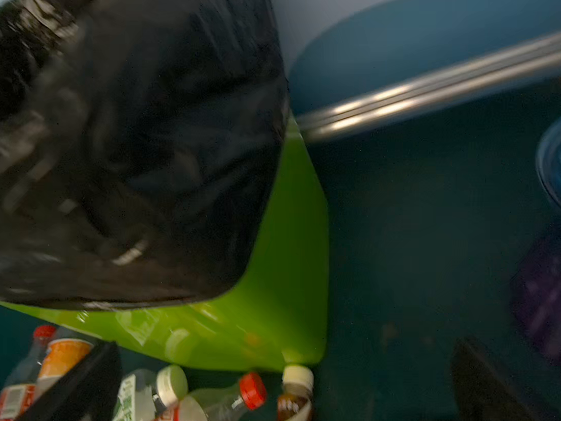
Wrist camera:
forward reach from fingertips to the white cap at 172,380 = 0.19 meters.
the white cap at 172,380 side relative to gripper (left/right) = Left.
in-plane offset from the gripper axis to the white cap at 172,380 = 0.12 meters to the left and 0.31 meters down.
